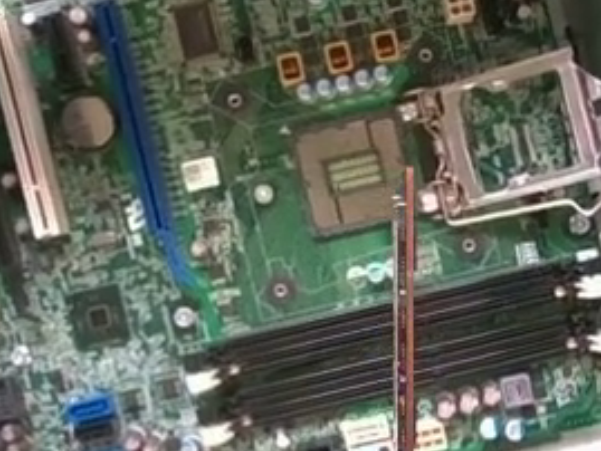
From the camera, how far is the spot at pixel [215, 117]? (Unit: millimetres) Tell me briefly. Estimated at 345 mm.
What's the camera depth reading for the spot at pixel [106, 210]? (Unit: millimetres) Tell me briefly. Roughly 348 mm.
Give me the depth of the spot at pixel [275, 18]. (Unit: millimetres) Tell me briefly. Around 343 mm.
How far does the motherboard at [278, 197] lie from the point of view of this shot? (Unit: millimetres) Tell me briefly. That's 344 mm.
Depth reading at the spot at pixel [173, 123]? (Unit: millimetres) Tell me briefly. I'd estimate 346 mm.
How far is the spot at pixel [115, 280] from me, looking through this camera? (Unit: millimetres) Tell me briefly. It's 348 mm away.
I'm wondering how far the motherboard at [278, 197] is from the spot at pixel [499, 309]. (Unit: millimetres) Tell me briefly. It's about 95 mm.
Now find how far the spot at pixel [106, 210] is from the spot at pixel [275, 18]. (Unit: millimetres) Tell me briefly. Roughly 99 mm in a straight line.
